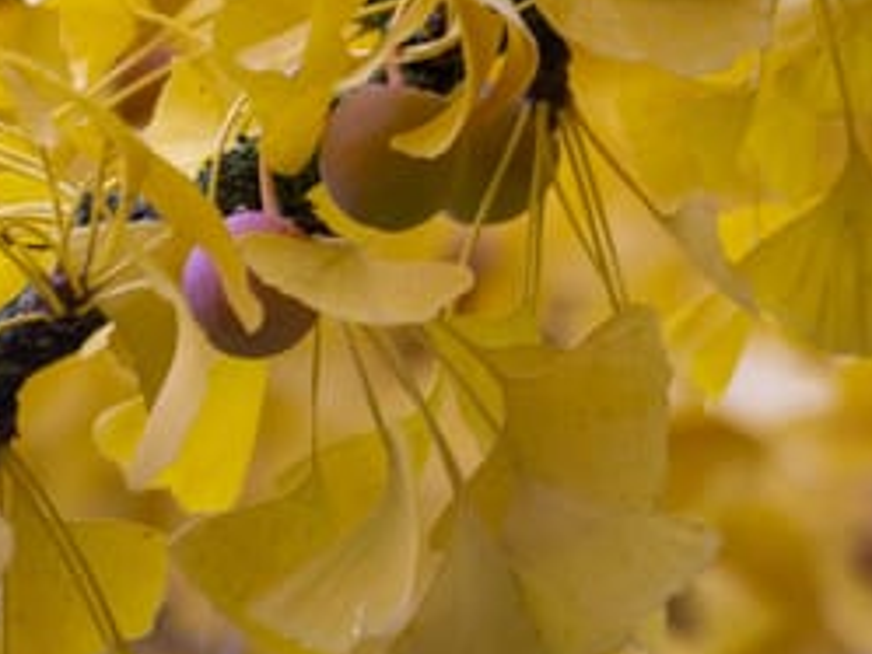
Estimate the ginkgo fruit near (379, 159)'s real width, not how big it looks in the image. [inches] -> It measures about 0.9 inches.
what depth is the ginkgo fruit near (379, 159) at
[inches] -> Close to 23.4 inches.
